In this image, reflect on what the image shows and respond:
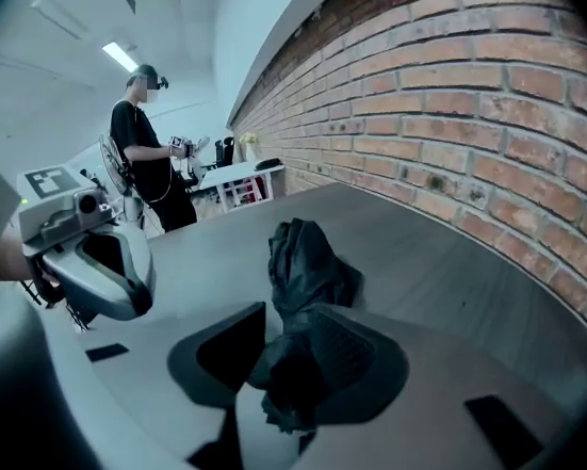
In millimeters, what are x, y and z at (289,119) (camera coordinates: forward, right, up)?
(817, -20, 678)

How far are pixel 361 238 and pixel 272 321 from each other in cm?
23.8

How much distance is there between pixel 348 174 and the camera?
568 millimetres

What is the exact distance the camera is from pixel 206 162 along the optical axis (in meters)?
3.215

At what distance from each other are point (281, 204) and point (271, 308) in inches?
14.21

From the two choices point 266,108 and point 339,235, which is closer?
point 339,235

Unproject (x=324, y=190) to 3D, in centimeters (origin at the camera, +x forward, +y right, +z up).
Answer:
(57.2, 11.4, 16.4)

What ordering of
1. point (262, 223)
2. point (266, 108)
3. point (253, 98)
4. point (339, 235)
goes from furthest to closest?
point (253, 98) > point (266, 108) > point (262, 223) > point (339, 235)

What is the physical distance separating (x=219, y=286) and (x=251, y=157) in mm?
1693

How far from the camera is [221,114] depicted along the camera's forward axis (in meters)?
2.913

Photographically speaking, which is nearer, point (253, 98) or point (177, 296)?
point (177, 296)

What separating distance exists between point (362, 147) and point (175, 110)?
14.054ft

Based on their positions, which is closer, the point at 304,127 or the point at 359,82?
the point at 359,82

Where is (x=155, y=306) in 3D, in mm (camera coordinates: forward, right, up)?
(227, -253, -137)

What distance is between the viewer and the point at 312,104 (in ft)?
1.926

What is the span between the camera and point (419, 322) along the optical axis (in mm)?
168

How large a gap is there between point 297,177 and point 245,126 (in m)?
1.611

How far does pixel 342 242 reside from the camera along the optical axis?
0.324m

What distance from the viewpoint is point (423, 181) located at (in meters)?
0.332

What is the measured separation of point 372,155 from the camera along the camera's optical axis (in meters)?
0.444

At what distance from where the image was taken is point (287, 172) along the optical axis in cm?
110.4

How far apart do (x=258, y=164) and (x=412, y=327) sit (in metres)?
1.203

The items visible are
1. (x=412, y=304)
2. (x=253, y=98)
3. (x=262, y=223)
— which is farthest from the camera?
(x=253, y=98)
